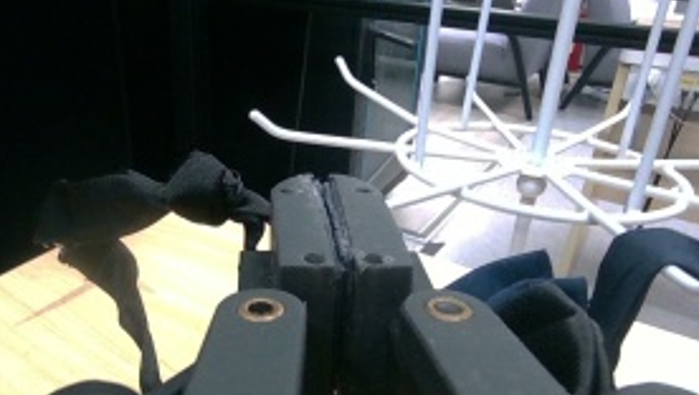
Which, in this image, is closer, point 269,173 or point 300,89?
point 300,89

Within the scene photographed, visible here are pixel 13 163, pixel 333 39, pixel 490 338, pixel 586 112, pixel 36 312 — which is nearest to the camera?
pixel 490 338

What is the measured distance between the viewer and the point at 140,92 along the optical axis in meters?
1.355

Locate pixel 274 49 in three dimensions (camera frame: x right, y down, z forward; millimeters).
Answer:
(-185, -363, 1336)

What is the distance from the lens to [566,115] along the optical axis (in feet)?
10.850

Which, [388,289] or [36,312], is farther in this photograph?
[36,312]

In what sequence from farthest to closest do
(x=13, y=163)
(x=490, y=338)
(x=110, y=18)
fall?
1. (x=110, y=18)
2. (x=13, y=163)
3. (x=490, y=338)

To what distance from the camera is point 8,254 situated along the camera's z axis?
1.136m

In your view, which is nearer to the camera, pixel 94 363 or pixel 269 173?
pixel 94 363

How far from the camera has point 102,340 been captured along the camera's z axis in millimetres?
387

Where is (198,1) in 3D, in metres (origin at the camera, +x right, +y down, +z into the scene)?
(-0.377, -0.492, 1.336)

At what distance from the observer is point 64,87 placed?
115.1 centimetres

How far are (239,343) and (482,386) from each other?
0.089 feet

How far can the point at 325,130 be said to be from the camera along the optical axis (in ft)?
4.790

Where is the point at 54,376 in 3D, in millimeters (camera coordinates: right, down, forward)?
(-201, 122, 352)

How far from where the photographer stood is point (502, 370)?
64mm

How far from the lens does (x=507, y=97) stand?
350.7cm

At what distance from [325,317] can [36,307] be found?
0.415 meters

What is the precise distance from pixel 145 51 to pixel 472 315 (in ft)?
4.651

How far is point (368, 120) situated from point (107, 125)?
0.757 m

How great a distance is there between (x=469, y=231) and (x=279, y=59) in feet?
3.382

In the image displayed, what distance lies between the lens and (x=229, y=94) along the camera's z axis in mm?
1439

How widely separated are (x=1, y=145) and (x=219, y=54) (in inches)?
22.94
